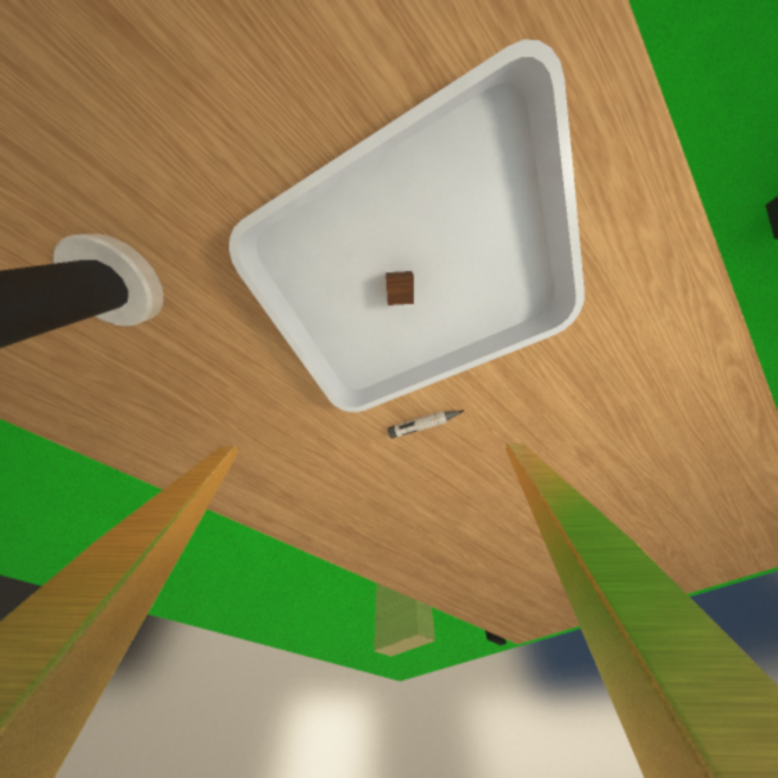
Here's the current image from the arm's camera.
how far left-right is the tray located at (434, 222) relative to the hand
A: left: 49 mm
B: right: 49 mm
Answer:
B
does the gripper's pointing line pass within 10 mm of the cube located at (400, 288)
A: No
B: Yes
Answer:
A
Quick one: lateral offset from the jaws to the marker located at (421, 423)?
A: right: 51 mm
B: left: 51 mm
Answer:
A
